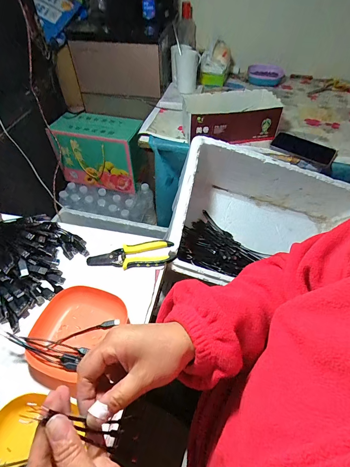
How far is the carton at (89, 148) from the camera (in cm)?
106.0
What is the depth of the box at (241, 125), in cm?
72.5
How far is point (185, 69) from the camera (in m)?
0.891
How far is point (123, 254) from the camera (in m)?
0.521
